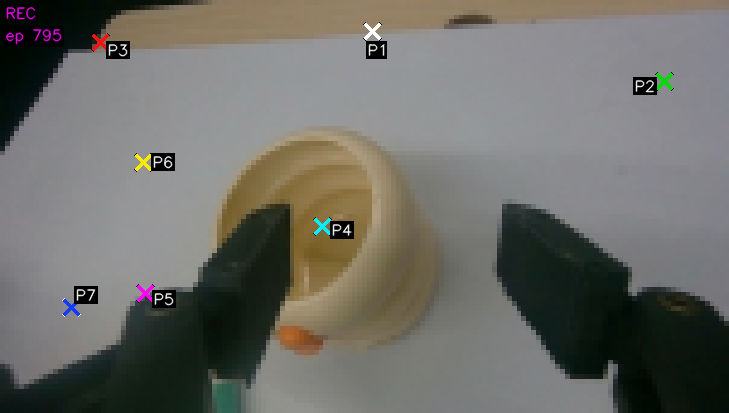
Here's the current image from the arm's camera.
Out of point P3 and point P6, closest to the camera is point P6.
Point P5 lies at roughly 0.309 m from the camera.
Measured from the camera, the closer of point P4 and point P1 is point P4.
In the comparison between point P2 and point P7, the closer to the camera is point P2.
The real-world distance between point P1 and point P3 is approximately 0.440 m.
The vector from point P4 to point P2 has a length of 0.233 m.
